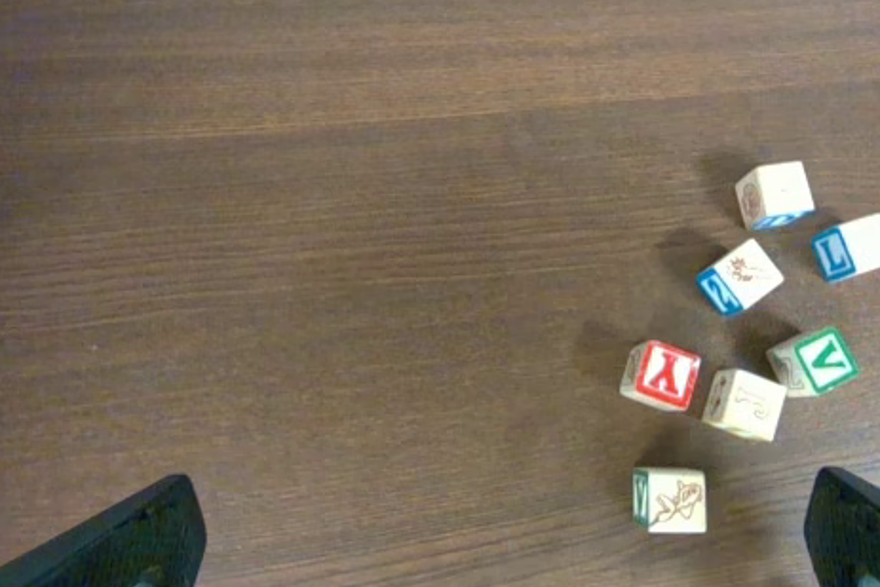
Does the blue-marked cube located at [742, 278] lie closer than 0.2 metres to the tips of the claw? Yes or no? no
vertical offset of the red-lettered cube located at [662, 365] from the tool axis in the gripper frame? down: 0.111 metres
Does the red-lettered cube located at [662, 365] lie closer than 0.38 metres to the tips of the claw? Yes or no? yes
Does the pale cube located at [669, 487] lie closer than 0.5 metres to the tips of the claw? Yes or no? yes
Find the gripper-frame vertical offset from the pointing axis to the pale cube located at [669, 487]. down: 0.161 metres
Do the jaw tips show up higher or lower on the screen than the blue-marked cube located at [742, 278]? lower
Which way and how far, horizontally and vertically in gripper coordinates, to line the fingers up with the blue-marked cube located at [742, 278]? right: 0.130 metres; down: 0.075 metres
